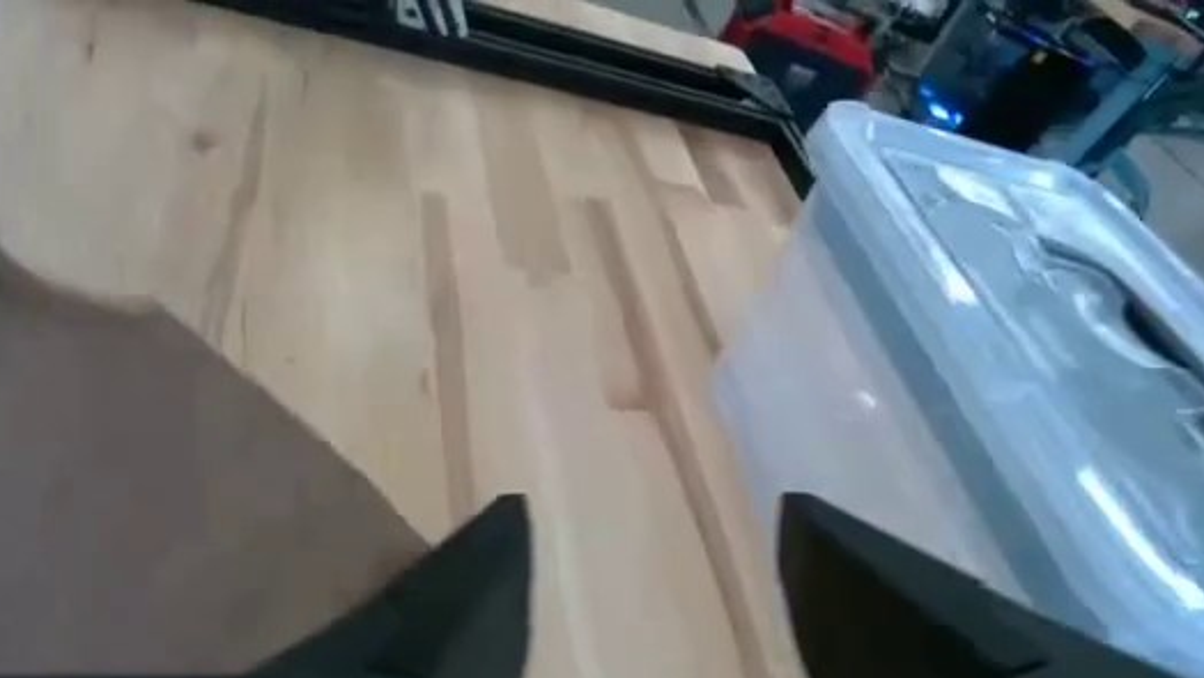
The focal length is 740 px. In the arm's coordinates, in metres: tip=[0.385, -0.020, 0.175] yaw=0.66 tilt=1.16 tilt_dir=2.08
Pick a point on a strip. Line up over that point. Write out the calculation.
Strip: at (63, 463)
Going straight down, the gripper lands: below the picture
Error right in the picture ≈ -0.154 m
Error up in the picture ≈ 0.110 m
Picture right, in the arm's axes = (cos(yaw), sin(yaw)) = (cos(0.66), sin(0.66)) = (0.790, 0.613)
Picture up, in the arm's axes = (-sin(yaw), cos(yaw)) = (-0.613, 0.790)
Move = error right · picture right + error up · picture up = -0.154 · (0.790, 0.613) + 0.110 · (-0.613, 0.790) = (-0.189, -0.008) m
New position = tip + move = (0.385, -0.020) + (-0.189, -0.008) = (0.196, -0.028) m
Distance to move = √((-0.189)² + (-0.008)²) = 0.189 m
Lined up before the move (within 0.02 m)? 0.189 ≥ 0.02, so no
